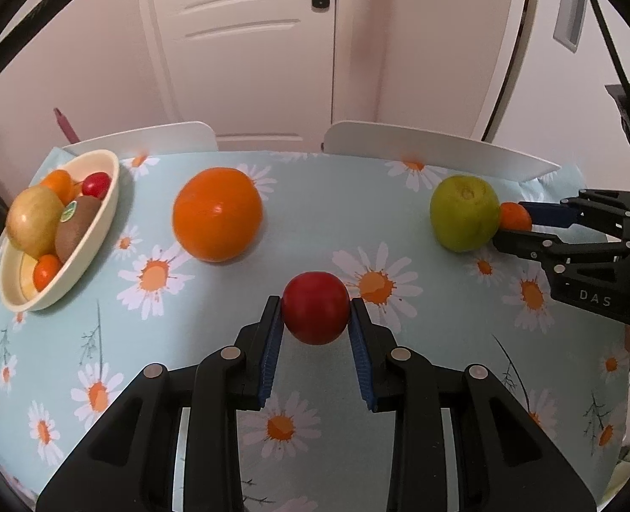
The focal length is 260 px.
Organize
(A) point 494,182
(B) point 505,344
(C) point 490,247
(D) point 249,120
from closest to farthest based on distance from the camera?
(B) point 505,344, (C) point 490,247, (A) point 494,182, (D) point 249,120

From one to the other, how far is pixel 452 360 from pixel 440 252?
0.253ft

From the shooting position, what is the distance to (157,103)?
91.1 centimetres

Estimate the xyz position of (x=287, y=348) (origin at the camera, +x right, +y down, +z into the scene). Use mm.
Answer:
(-15, 52, 140)

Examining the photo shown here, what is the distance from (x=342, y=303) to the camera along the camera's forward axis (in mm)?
111

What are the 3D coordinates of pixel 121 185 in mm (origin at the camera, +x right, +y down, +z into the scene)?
(-205, -71, 214)

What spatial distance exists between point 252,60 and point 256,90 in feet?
0.467

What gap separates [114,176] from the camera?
0.564 feet

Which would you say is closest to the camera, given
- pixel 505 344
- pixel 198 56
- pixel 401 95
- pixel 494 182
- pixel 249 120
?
pixel 505 344

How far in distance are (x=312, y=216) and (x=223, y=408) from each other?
150 mm

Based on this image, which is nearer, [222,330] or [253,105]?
[222,330]

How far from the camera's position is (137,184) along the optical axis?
213 mm

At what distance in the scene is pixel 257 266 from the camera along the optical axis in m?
0.168

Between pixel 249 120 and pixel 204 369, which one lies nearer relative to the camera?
pixel 204 369

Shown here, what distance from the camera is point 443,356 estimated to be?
13.5 cm

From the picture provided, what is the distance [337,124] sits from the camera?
0.651 ft

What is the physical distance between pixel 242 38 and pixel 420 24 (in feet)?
2.375

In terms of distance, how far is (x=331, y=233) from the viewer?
181 millimetres

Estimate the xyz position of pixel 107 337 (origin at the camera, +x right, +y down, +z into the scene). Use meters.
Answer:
(-0.145, 0.061, 0.134)

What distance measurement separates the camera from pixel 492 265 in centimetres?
16.6

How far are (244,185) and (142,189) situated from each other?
141 mm

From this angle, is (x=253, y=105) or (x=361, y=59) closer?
(x=361, y=59)
